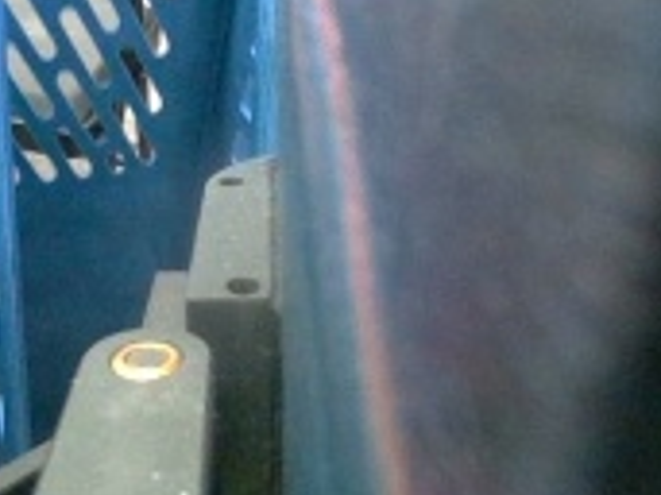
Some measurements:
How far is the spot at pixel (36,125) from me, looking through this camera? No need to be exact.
around 236 millimetres
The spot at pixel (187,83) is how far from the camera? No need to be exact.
around 250 millimetres
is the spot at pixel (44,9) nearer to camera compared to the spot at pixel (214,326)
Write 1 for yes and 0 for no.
0
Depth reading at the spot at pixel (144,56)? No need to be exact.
around 238 millimetres
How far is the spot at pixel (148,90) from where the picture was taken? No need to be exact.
around 246 millimetres
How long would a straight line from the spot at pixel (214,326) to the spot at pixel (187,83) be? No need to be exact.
around 172 millimetres
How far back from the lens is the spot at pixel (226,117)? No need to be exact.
around 253 millimetres
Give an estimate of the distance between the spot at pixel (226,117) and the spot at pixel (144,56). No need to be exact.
around 31 millimetres
